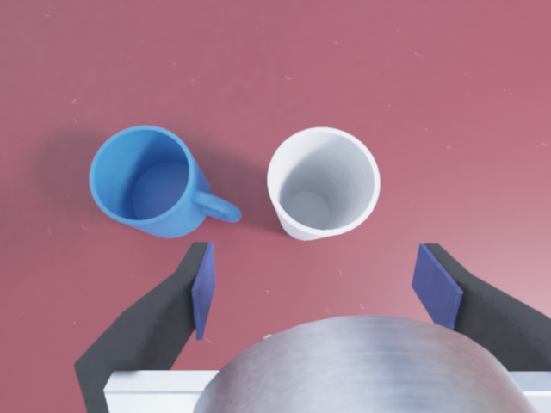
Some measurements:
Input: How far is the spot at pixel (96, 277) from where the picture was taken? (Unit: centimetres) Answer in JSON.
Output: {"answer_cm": 31.3}
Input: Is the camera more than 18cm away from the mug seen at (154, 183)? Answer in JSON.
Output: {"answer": true}
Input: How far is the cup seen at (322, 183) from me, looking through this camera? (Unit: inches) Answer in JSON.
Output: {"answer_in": 11.9}
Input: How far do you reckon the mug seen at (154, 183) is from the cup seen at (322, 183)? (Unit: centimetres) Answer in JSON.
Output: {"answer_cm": 15.6}
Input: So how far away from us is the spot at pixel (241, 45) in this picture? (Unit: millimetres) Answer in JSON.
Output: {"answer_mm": 365}
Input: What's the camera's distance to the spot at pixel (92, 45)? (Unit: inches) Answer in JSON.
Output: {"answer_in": 14.3}
